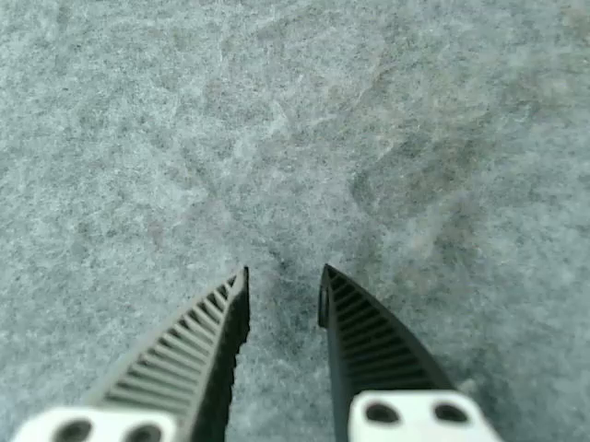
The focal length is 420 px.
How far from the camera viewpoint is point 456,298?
0.141 m

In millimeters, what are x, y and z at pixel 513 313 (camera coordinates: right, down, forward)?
(73, 30, 139)

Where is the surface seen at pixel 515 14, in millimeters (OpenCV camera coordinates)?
(93, -88, 175)

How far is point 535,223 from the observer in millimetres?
148

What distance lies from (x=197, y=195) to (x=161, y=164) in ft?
0.067

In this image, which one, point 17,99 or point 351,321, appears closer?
point 351,321

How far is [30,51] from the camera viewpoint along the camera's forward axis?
0.610 feet

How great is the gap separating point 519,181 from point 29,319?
0.606 feet

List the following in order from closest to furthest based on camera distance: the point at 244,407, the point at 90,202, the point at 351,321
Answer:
the point at 351,321 → the point at 244,407 → the point at 90,202

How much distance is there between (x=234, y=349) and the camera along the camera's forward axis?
0.354 ft

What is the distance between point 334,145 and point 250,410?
0.324ft

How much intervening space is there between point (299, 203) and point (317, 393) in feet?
0.216

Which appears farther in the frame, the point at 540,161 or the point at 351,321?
the point at 540,161

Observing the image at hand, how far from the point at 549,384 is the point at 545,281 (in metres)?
0.033

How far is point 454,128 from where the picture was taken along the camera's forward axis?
0.527 feet

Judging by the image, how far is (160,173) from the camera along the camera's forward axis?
16.3cm

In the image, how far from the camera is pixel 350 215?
15.2cm

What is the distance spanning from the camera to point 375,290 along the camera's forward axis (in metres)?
0.144

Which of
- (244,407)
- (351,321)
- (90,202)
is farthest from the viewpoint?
(90,202)

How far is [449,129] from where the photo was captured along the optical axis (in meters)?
0.161

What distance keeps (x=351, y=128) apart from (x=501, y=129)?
57mm

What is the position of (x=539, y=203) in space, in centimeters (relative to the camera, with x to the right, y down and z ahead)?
(8.8, -0.7, 15.0)

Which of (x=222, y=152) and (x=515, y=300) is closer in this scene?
(x=515, y=300)
